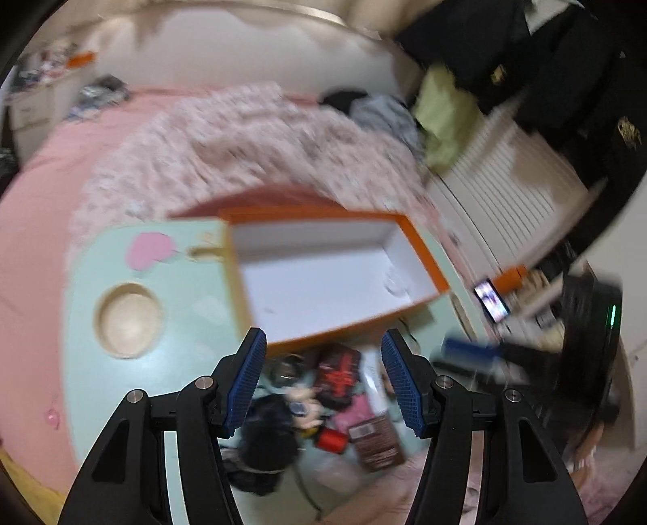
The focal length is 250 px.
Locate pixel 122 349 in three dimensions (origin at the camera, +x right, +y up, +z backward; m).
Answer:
(-0.182, -0.072, -0.164)

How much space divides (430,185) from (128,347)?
1221 millimetres

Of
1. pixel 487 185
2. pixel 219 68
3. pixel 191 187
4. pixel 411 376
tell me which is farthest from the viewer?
pixel 219 68

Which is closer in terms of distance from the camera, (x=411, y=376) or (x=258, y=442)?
(x=411, y=376)

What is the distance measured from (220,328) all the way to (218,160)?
522 millimetres

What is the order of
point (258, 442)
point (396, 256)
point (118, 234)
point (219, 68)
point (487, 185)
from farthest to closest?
point (219, 68), point (487, 185), point (396, 256), point (118, 234), point (258, 442)

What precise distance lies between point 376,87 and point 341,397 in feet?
4.957

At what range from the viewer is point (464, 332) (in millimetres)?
341

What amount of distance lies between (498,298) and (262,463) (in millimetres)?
801

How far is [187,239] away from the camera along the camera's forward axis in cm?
24.8

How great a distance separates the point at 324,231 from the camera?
28.0cm

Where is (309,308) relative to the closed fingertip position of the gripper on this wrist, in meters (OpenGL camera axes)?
(-0.013, -0.005, -0.129)

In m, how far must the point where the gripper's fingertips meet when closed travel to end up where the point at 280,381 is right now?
0.093

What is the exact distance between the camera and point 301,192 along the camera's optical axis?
371 millimetres

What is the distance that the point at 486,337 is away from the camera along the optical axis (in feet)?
1.169

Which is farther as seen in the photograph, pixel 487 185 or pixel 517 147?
pixel 487 185

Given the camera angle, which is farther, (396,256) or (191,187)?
(191,187)

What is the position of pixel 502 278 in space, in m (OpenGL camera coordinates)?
(0.590, -0.025, -0.664)

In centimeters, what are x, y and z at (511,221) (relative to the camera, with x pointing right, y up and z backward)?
(67.5, 17.5, -68.8)

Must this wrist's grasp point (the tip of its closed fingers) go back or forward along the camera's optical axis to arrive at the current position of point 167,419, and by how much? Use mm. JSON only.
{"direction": "back", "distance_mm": 72}

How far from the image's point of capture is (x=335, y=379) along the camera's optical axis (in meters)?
0.201

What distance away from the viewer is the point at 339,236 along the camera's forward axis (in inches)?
11.66

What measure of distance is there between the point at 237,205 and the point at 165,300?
0.178 metres

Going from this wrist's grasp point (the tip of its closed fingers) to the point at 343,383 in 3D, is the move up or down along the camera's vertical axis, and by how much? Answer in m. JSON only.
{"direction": "down", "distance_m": 0.063}

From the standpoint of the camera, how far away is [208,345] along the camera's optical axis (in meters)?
0.200

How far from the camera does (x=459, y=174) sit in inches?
35.44

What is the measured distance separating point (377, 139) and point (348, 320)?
955mm
